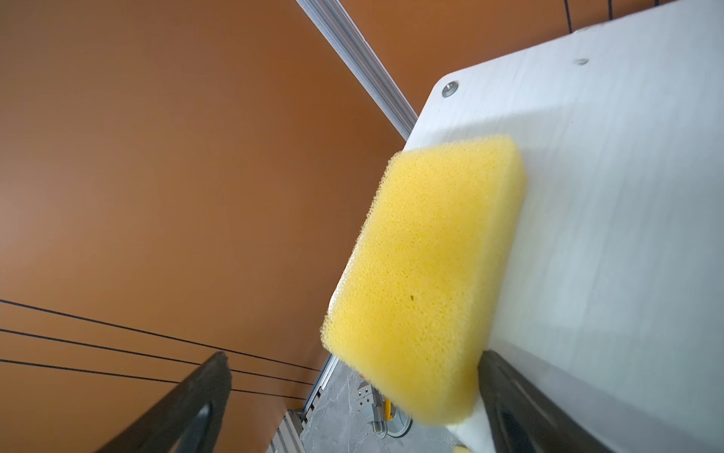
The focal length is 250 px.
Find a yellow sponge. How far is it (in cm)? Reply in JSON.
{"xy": [408, 319], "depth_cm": 10.3}
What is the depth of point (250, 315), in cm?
52.6
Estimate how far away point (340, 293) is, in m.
0.13
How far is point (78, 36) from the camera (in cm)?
32.5
